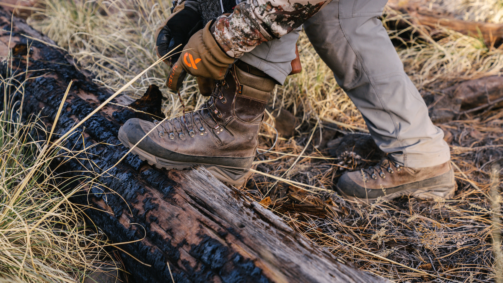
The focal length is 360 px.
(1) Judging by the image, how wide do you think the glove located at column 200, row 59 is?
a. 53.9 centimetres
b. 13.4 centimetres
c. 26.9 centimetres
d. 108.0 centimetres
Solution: b
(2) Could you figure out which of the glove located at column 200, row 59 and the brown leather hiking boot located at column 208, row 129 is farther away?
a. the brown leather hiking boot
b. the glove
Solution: a
